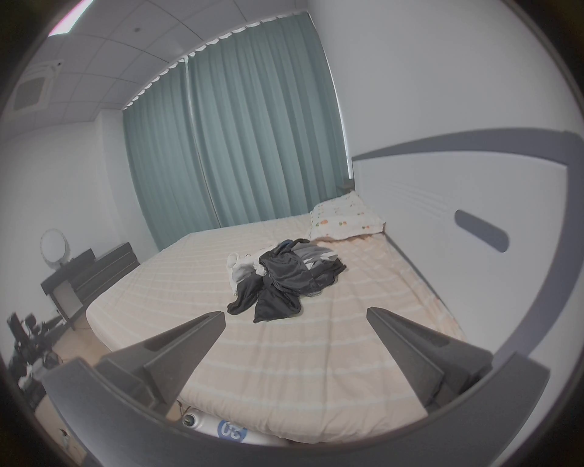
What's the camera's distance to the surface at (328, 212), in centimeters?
111 centimeters.
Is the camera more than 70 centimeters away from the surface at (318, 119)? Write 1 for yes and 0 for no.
1
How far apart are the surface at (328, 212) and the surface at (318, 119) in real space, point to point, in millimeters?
The distance is about 1118 millimeters.
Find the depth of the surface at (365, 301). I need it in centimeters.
I'd say 45 centimeters.
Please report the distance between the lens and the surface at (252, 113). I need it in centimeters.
148 centimeters from the camera.
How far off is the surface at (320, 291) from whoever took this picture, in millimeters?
It's 543 millimeters away.
